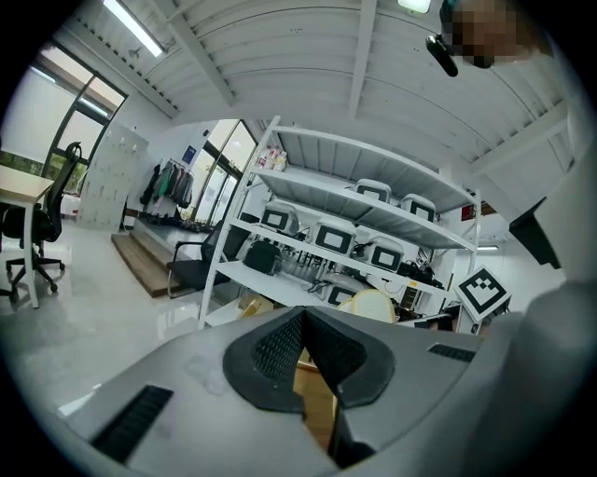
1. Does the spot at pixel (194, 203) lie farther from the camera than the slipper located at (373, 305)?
yes
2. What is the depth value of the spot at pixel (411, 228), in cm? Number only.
101.2
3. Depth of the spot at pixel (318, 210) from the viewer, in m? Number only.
1.506
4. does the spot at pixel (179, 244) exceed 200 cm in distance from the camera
no
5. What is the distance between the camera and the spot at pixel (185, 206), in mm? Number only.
3067
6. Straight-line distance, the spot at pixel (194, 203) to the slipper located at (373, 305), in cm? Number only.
537.9
